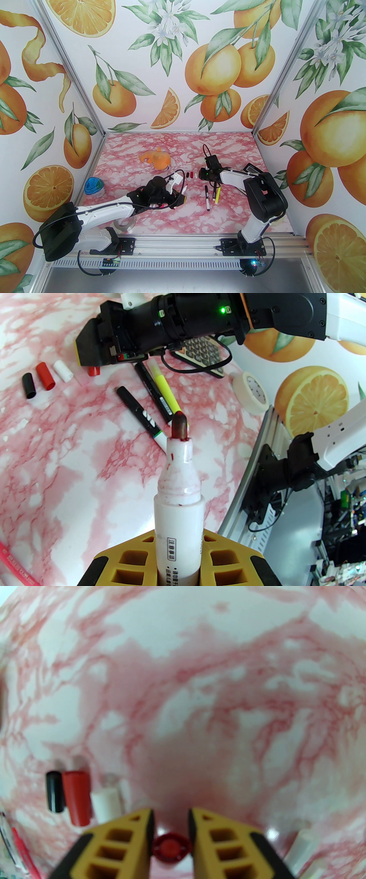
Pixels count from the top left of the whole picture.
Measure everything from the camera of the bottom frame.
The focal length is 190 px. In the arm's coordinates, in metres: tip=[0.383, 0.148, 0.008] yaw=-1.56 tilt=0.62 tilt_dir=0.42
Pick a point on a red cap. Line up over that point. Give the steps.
Red cap: at (170, 847)
Where the gripper would land: (179, 813)
Gap right in the picture ≈ -0.002 m
Gap up in the picture ≈ -0.018 m
Picture right, in the arm's axes = (cos(yaw), sin(yaw)) = (cos(-1.56), sin(-1.56)) = (0.011, -1.000)
Picture up, in the arm's axes = (-sin(yaw), cos(yaw)) = (1.000, 0.011)
Move = gap right × picture right + gap up × picture up = -0.002 × (0.011, -1.000) + (-0.018) × (1.000, 0.011) = (-0.018, 0.002) m
Target = tip + move = (0.383, 0.148) + (-0.018, 0.002) = (0.365, 0.150) m
Distance to move = √((-0.018)² + 0.002²) = 0.018 m
Lined up already (within 0.02 m)? 0.018 < 0.02, so yes
